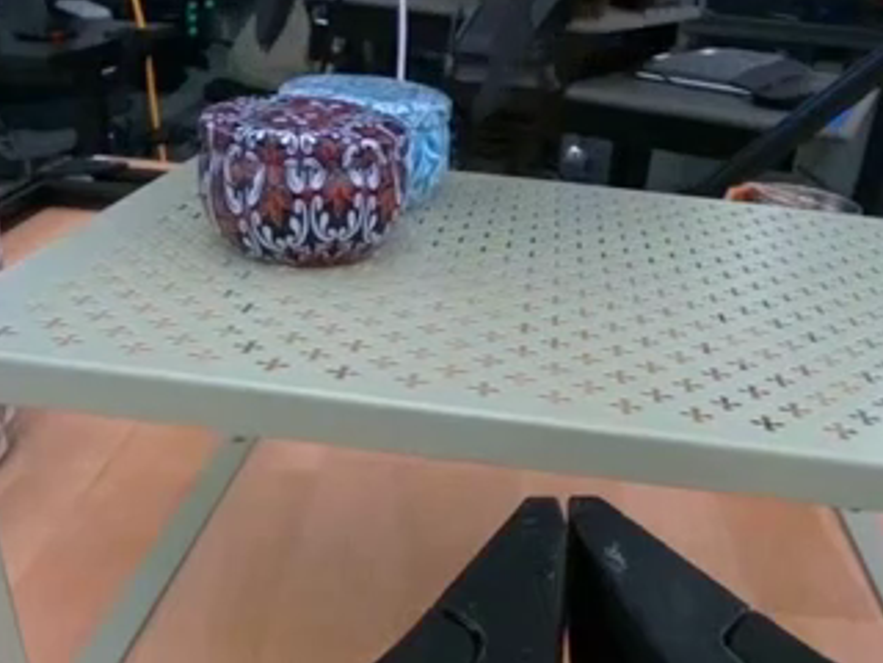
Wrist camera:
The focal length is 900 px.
how far sideways is the purple patterned holder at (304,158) from the tool tip
(A) right 0.06 metres
(B) left 0.06 metres
B
gripper pushed 0.3 metres where it points... still short of the purple patterned holder?
(A) No
(B) Yes
A
Which vertical way does the arm shift, in its camera's picture, to aim straight at the purple patterned holder?
(A) up
(B) down
A
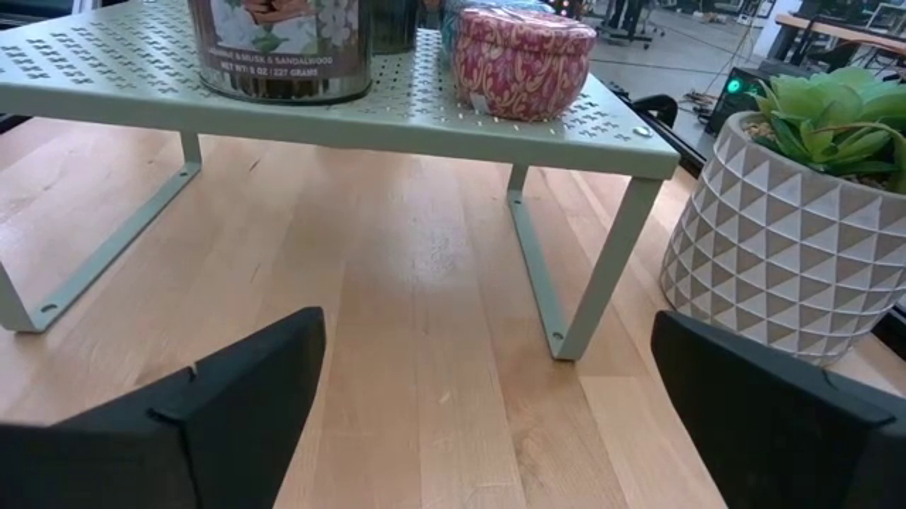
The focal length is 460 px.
how far sideways is the pot at (784,267) from the tool tip
(A) left 0.18 metres
(B) right 0.18 metres
B
gripper pushed 0.07 metres where it points... still short of the pot at (784,267)?
(A) Yes
(B) No
A
Which vertical way does the arm shift, in its camera's picture, to aim straight at the pink holder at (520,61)?
(A) up
(B) down
A
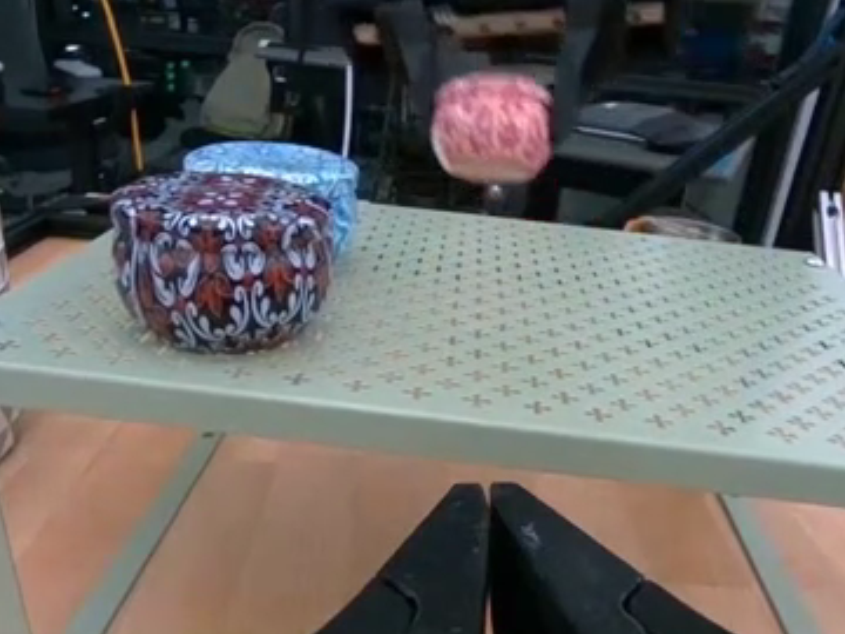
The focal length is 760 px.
how far sideways is the blue holder at (313,167) from the tool tip
(A) right 0.04 metres
(B) left 0.04 metres
B
gripper pushed 0.079 metres where it points... still short of the blue holder at (313,167)?
(A) Yes
(B) No
A
Which vertical way does the arm shift, in its camera's picture, to aim straight at the purple patterned holder at (224,233)?
(A) up
(B) down
A
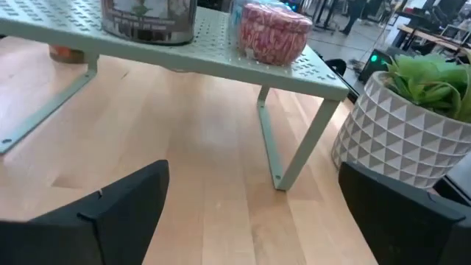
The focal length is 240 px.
how far sideways is the pink holder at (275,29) from the tool tip
(A) left 0.02 metres
(B) right 0.02 metres
B
gripper pushed 0.07 metres where it points... still short of the pink holder?
(A) Yes
(B) No
A
Which vertical way does the arm shift, in its camera's picture, to aim straight at the pink holder?
(A) down
(B) up
B
